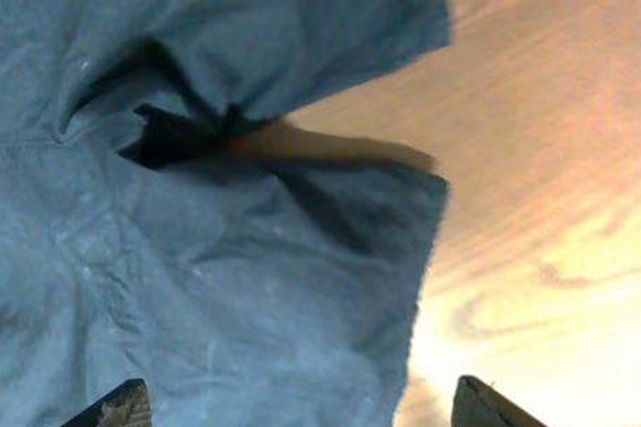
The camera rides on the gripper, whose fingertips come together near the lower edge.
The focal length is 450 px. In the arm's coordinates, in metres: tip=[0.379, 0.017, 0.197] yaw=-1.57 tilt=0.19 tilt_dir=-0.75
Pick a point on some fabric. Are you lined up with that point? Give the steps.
Fabric: at (90, 257)
Where the gripper would land: (261, 219)
Offset right in the image ≈ -0.110 m
Offset up in the image ≈ -0.030 m
Image right, in the arm's axes = (cos(yaw), sin(yaw)) = (cos(-1.57), sin(-1.57)) = (0.001, -1.000)
Image up, in the arm's axes = (-sin(yaw), cos(yaw)) = (1.000, 0.001)
Move = offset right × image right + offset up × image up = -0.110 × (0.001, -1.000) + (-0.030) × (1.000, 0.001) = (-0.030, 0.110) m
New position = tip + move = (0.379, 0.017) + (-0.030, 0.110) = (0.349, 0.127) m
Distance to move = √((-0.030)² + 0.110²) = 0.114 m
Lined up (within 0.02 m)? 0.114 ≥ 0.02, so no
